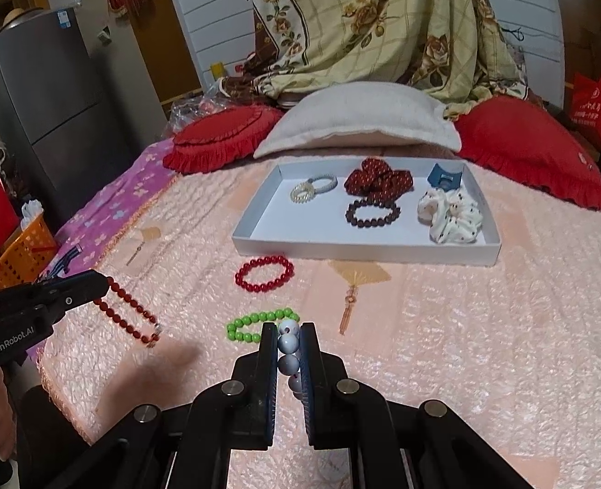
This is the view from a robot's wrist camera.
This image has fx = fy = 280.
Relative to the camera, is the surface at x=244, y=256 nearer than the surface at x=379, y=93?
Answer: yes
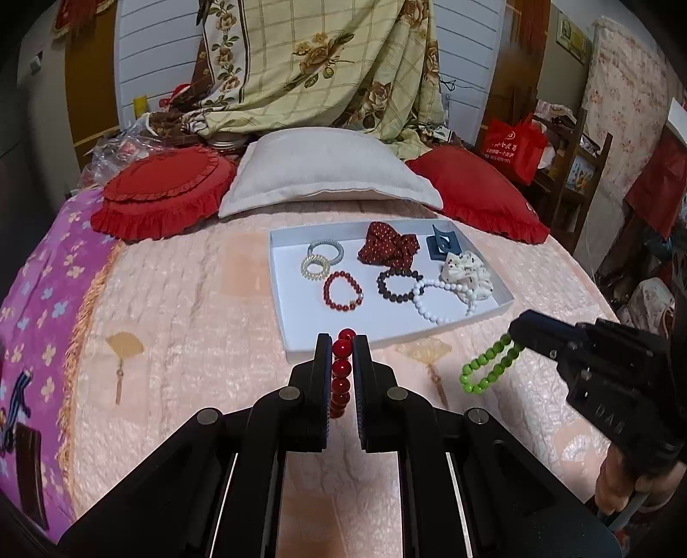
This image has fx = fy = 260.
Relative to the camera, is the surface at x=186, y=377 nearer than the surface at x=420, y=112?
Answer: yes
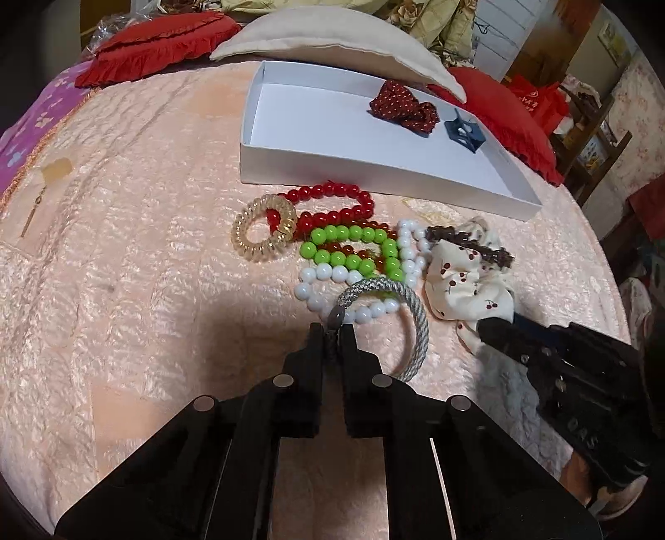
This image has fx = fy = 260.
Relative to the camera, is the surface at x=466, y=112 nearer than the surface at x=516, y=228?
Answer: no
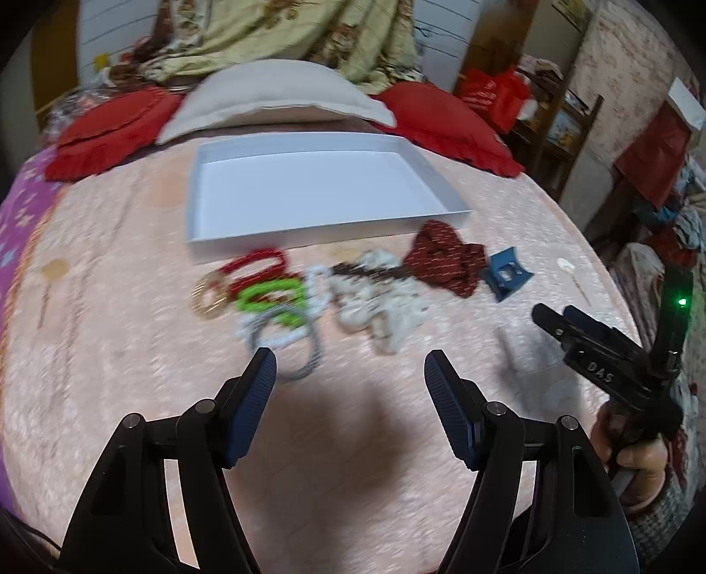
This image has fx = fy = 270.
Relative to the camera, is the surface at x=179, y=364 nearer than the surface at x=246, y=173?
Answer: yes
